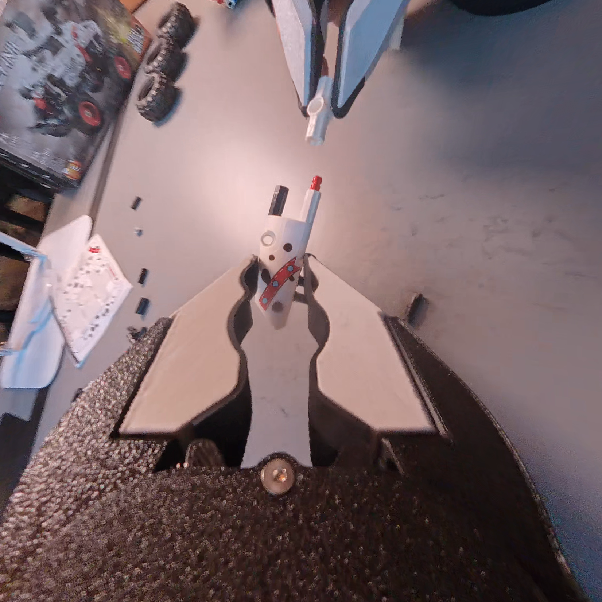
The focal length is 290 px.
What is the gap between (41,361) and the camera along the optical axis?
13.61 inches

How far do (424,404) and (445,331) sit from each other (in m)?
0.087

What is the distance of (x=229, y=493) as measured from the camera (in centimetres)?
5.0

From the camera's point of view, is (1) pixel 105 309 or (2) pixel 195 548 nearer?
(2) pixel 195 548

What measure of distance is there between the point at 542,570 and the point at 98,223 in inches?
18.24

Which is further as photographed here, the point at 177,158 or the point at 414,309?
the point at 177,158

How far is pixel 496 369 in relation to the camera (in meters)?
0.135

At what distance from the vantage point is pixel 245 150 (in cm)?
25.8

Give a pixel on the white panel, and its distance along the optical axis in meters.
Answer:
(279, 274), 0.142 meters

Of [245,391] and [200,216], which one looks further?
[200,216]

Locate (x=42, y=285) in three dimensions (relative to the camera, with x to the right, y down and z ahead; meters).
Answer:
(-0.356, -0.023, 0.386)

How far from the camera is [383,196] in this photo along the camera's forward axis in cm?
18.1

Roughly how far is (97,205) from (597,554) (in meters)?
0.516

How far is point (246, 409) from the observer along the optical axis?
0.238 feet

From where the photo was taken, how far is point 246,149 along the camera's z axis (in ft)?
0.845

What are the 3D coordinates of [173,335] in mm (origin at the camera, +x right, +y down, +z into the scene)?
(-38, 10, 87)

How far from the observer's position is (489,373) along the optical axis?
0.445 feet

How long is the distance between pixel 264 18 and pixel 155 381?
38.4 cm
